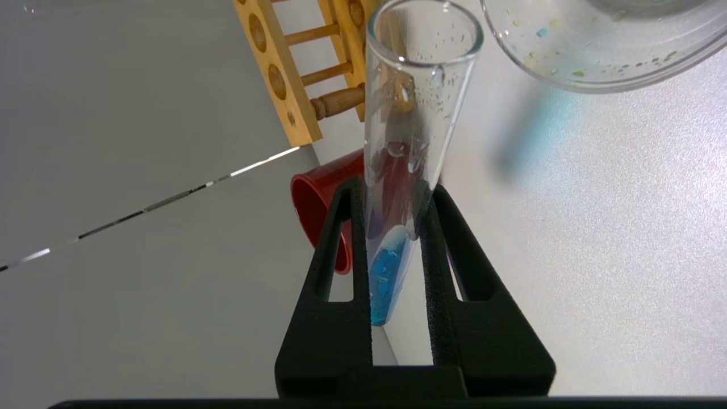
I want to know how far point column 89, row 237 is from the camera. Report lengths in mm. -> 364 millimeters.
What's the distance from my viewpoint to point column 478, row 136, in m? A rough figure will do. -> 0.23 meters.
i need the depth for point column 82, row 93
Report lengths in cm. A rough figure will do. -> 35 centimeters.
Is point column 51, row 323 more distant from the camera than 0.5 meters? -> No.
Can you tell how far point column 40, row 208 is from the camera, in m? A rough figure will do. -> 0.34 meters.
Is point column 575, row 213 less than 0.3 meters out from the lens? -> Yes.
